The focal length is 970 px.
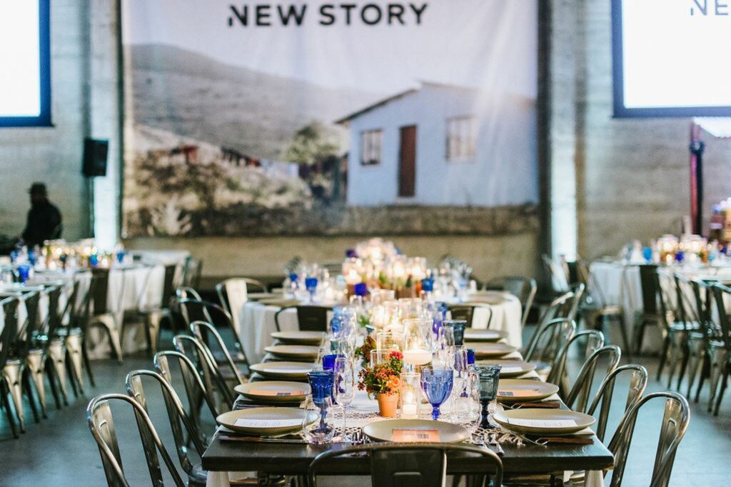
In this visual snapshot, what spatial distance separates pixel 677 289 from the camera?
7.18 meters

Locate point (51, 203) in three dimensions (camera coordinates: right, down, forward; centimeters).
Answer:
(-379, -48, 1164)

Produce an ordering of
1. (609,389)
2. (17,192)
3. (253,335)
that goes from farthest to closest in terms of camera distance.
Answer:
(17,192)
(253,335)
(609,389)

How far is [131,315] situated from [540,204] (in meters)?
5.85

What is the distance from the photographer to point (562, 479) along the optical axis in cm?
341

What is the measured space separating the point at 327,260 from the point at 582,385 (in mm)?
8879

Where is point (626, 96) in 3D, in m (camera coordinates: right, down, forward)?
(3.21, -1.81, 11.88)

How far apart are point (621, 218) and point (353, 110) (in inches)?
148

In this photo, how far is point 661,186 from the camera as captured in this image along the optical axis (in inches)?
488

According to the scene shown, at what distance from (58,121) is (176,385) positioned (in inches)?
240

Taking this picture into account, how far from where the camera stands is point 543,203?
498 inches

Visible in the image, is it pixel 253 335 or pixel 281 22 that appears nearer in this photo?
pixel 253 335

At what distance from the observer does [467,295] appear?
23.7ft

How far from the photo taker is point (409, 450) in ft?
7.95

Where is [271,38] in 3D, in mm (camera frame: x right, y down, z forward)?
(-1216, -2649, 12516)

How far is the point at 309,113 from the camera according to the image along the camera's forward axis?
1256cm

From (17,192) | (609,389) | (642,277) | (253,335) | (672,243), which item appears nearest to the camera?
(609,389)

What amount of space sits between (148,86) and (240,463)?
412 inches

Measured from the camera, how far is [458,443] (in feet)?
8.86

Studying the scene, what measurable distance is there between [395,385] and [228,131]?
9.77 m

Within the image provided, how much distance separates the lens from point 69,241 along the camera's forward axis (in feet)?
41.2
